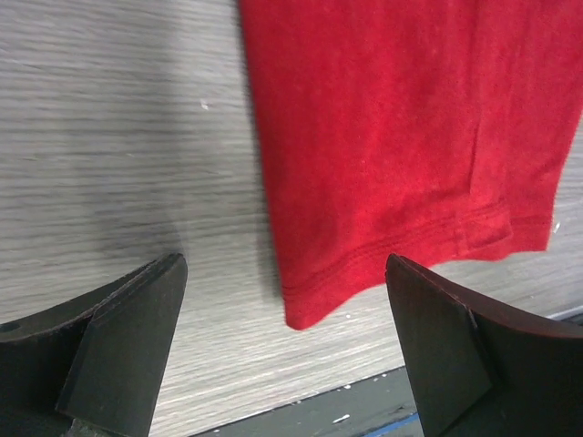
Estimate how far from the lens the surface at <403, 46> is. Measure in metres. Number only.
0.155

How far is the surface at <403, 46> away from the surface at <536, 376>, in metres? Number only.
0.140

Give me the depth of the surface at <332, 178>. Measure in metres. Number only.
0.164

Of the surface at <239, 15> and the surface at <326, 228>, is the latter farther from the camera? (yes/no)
Yes

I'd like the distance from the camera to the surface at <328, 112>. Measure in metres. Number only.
0.151

